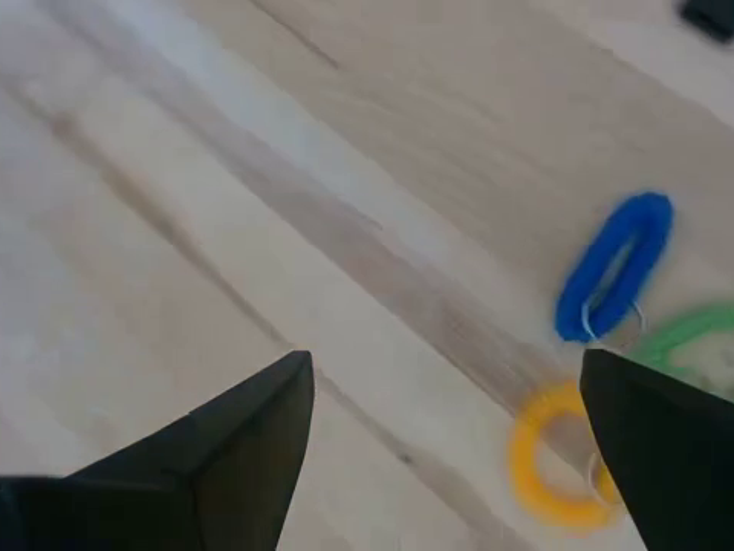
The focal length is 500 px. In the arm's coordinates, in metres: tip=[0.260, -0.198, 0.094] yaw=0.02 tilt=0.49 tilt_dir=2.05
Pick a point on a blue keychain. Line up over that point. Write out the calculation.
Blue keychain: at (639, 222)
Where the gripper would land: (478, 346)
Offset right in the image ≈ 0.063 m
Offset up in the image ≈ 0.048 m
Image right, in the arm's axes = (cos(yaw), sin(yaw)) = (cos(0.02), sin(0.02)) = (1.000, 0.020)
Image up, in the arm's axes = (-sin(yaw), cos(yaw)) = (-0.020, 1.000)
Move = offset right × image right + offset up × image up = 0.063 × (1.000, 0.020) + 0.048 × (-0.020, 1.000) = (0.062, 0.049) m
New position = tip + move = (0.260, -0.198) + (0.062, 0.049) = (0.322, -0.149) m
Distance to move = √(0.062² + 0.049²) = 0.079 m
Lined up already (within 0.02 m)? 0.079 ≥ 0.02, so no
